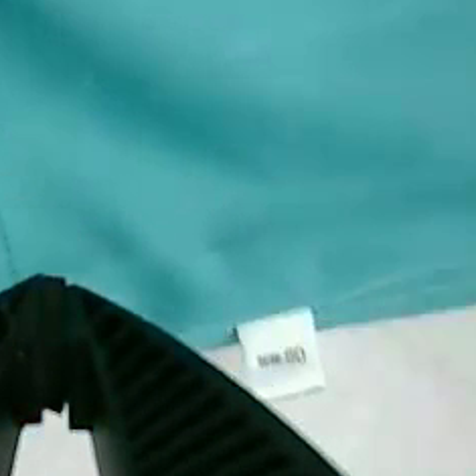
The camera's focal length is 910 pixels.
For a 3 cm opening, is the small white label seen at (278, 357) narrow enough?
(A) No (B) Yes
B
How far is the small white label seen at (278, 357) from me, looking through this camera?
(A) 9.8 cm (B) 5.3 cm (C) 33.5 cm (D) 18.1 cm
D
